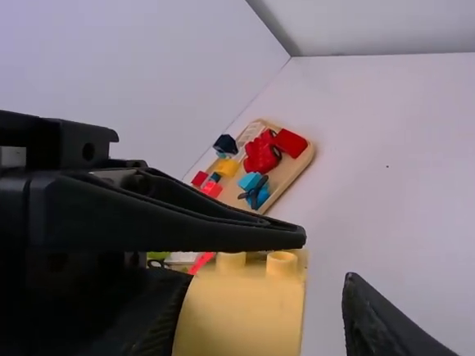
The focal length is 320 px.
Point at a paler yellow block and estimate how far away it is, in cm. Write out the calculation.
Position in the image: (241, 317)
Edges: (182, 308), (303, 308)
Span in the image = 303 - 182 = 121 px
Real span ≈ 3.1 cm
Depth = focal length * real span / span in the image = 320 * 3.1 / 121 = 8.2 cm
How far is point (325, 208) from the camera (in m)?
0.39
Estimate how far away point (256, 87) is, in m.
0.80
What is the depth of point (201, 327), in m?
0.08
